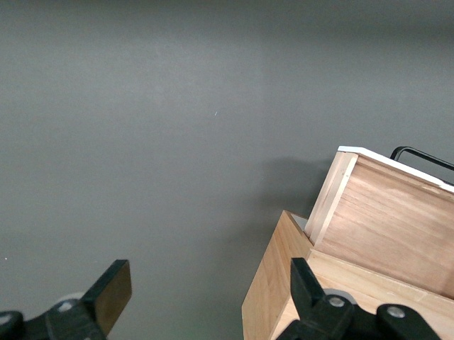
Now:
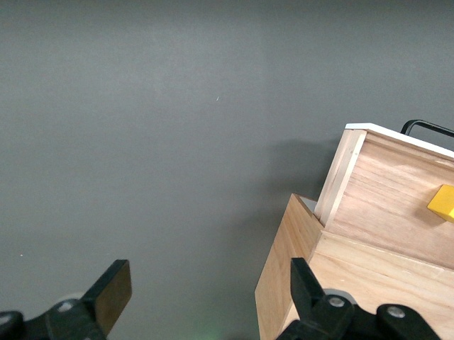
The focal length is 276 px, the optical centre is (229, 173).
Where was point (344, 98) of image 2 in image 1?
[338, 120]
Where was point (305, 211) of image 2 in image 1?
[295, 228]
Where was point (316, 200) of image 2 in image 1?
[306, 218]
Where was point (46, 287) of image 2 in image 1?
[29, 292]
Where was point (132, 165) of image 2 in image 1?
[127, 173]
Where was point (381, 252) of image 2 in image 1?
[368, 273]
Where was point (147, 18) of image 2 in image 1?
[153, 32]
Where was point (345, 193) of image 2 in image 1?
[335, 213]
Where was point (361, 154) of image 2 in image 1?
[352, 176]
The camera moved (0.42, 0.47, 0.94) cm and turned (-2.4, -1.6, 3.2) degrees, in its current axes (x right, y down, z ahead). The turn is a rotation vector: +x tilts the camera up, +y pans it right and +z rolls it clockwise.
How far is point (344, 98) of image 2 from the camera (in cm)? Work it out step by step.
Match in image 1: (338, 120)
Lens distortion: small
With the camera's turn undone = (338, 120) rotated by (2.4, 1.6, -3.2) degrees = (345, 101)
Shift in y = 101 - 98 = 3 px, too small to triangulate
Estimated depth ≈ 55.3 cm
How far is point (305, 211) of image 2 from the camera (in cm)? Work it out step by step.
Match in image 1: (295, 228)
Lens distortion: small
With the camera's turn undone = (295, 228) rotated by (2.4, 1.6, -3.2) degrees = (305, 212)
Shift in y = 212 - 211 = 1 px, too small to triangulate
Estimated depth ≈ 48.4 cm
